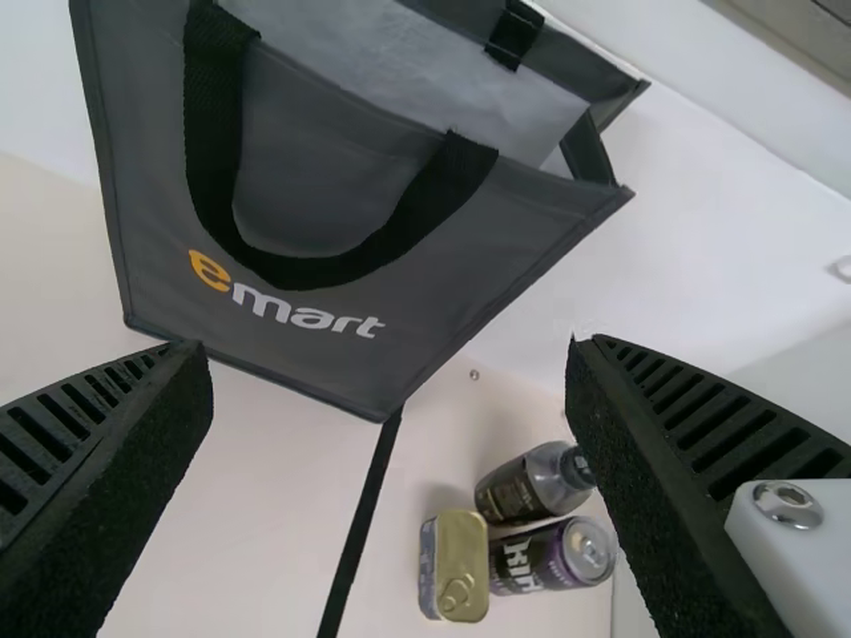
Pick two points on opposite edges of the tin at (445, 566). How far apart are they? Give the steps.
Physical span: about 6.8 cm
Edges: (419, 566), (488, 566)
Span in the image = 488 - 419 = 69 px
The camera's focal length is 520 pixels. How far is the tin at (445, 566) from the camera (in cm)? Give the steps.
Depth = focal length * physical span / span in the image = 520 * 6.8 / 69 = 51.2 cm
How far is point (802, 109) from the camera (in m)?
0.507
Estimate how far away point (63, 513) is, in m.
0.066
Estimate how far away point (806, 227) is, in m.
0.421
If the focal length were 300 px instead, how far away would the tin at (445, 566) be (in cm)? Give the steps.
Depth = focal length * physical span / span in the image = 300 * 6.8 / 69 = 29.6 cm
